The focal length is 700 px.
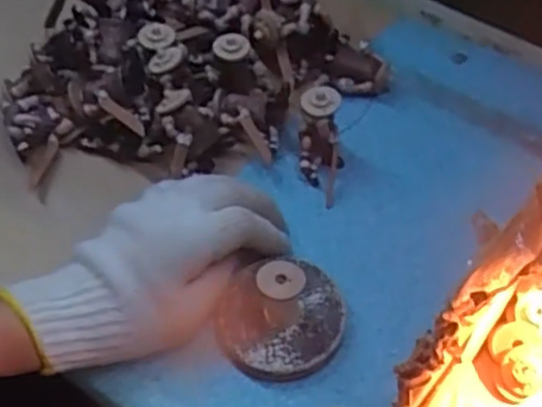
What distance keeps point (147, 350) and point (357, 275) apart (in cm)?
14.6

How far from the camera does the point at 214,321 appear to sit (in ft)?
1.433

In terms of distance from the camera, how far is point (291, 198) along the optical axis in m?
0.510

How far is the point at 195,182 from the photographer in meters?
0.462

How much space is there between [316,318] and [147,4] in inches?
12.55

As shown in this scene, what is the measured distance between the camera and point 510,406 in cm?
38.9

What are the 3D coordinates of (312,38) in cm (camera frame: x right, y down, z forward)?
(3.3, -13.1, 56.3)

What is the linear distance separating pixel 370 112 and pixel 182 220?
0.200m

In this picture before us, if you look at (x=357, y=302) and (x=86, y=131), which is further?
(x=86, y=131)

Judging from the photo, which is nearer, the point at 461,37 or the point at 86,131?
the point at 86,131

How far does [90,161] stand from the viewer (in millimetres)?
530

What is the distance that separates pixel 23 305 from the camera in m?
0.396

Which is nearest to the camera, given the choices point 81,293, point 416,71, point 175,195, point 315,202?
point 81,293

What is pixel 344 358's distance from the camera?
43.1 centimetres

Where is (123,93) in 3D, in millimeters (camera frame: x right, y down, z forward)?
(-105, -78, 511)

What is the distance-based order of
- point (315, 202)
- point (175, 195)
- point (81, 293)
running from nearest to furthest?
point (81, 293)
point (175, 195)
point (315, 202)

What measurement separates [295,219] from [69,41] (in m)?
0.227

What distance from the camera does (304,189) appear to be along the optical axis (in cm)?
51.1

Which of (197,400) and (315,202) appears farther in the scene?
(315,202)

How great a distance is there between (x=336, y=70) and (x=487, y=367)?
0.269m

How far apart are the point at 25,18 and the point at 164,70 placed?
0.202 meters

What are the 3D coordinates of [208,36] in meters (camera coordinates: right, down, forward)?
(-0.049, -0.132, 0.565)

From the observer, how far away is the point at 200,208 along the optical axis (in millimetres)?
434
